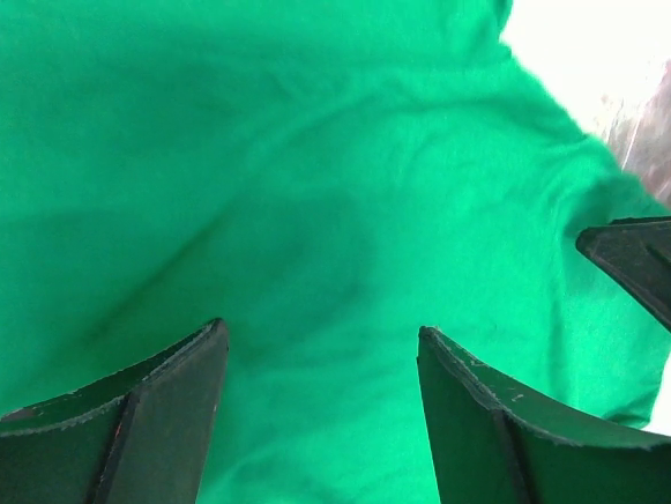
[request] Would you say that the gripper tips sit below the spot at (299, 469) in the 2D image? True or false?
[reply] False.
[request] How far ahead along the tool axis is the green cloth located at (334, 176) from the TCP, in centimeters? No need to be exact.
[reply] 5
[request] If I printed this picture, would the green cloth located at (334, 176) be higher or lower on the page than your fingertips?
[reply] Higher.
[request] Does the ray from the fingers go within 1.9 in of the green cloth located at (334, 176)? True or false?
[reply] True.
